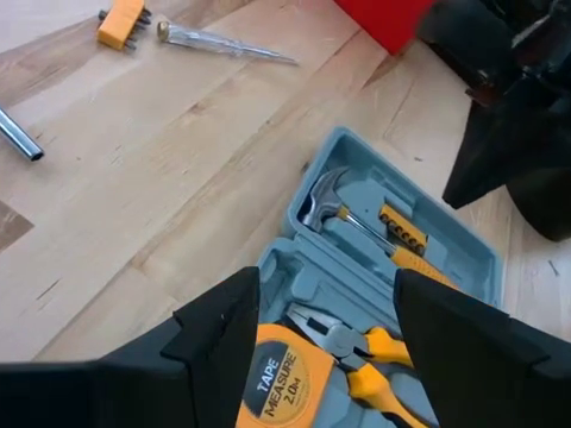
How far is the spot at 73,348 away from the spot at 552,177? Answer in a sentence. The real-world distance between the spot at 73,348 and the spot at 552,177 is approximately 49.5 cm.
Depth to the spot at 233,175, please. Answer in a sentence. From where the picture was taken, the spot at 233,175 is about 27.9 cm away.
How far off is the spot at 271,149 from whoever took this picture? Answer in a sentence. In this image, the depth of the spot at 271,149 is roughly 30.9 cm.
I want to know how far the spot at 274,48 is from the camera. Answer in a sentence. From the viewpoint of this photo, the spot at 274,48 is 37.0 cm away.
Distance, the spot at 274,48 to the spot at 211,52? Answer in a sentence. The real-world distance between the spot at 274,48 and the spot at 211,52 is approximately 7.3 cm.
How much more distant from the viewpoint is the spot at 552,177 than the spot at 73,348? Answer in a sentence. The depth gap between the spot at 73,348 and the farther spot at 552,177 is 24.8 cm.
